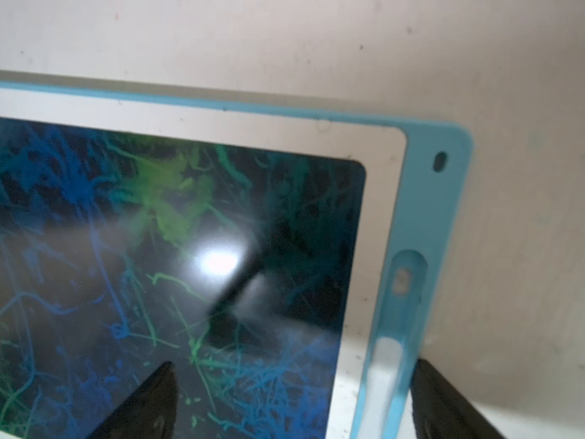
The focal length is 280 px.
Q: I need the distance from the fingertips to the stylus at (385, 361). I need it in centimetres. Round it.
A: 3 cm away.
